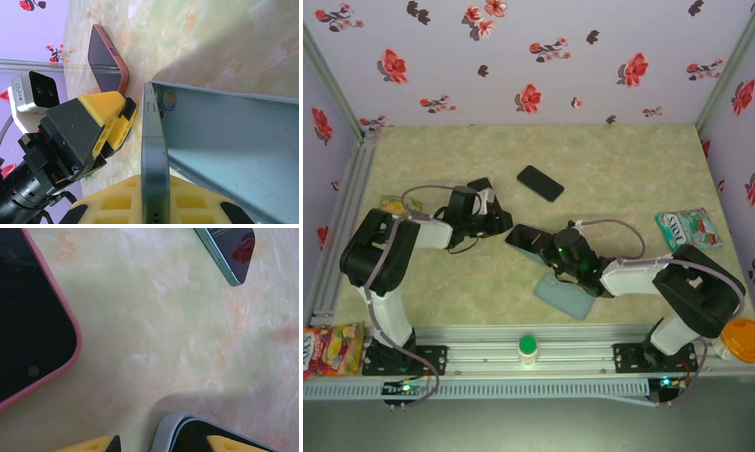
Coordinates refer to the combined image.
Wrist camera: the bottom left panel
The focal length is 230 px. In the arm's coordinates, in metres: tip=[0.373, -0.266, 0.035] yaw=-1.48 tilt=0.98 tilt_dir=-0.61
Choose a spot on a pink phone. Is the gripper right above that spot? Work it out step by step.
Pink phone: pixel (15, 327)
Spot straight below the gripper: (132, 427)
Offset right in the image: about -0.055 m
Offset up in the image: about 0.034 m
Image right, in the arm's axes = (cos(yaw), sin(yaw)) = (cos(-1.48), sin(-1.48)) = (0.091, -0.996)
Image up, in the arm's axes = (-sin(yaw), cos(yaw)) = (0.996, 0.091)
Move = offset right * image right + offset up * image up = -0.055 * (0.091, -0.996) + 0.034 * (0.996, 0.091) = (0.029, 0.058) m
Goal = tip + move = (0.373, -0.266) + (0.029, 0.058) = (0.402, -0.208) m
Length of the move = sqrt(0.029^2 + 0.058^2) = 0.065 m
Lined up (within 0.02 m)? 0.065 >= 0.02, so no
